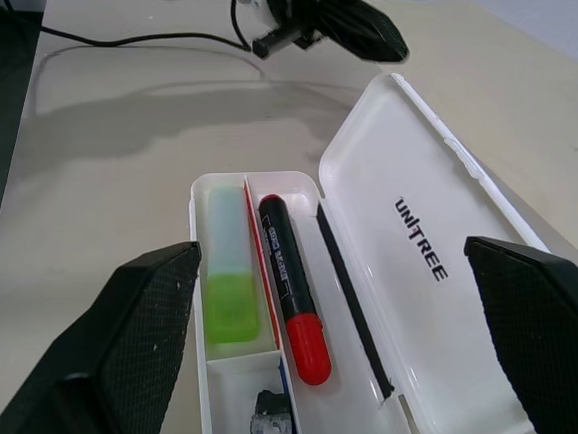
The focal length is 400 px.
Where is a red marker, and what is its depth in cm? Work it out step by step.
Pixel: (293, 292)
Edge pixels: (279, 293), (308, 287)
Apparent span = sqrt((308 - 279)^2 + (293 - 287)^2) = 30 px
True span: about 1.7 cm
Depth = focal length * true span / apparent span = 400 * 1.7 / 30 = 22.7 cm
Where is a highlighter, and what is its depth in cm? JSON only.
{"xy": [229, 279], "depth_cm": 22.3}
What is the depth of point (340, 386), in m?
0.198
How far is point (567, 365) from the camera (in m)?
0.065
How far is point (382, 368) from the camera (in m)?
0.205
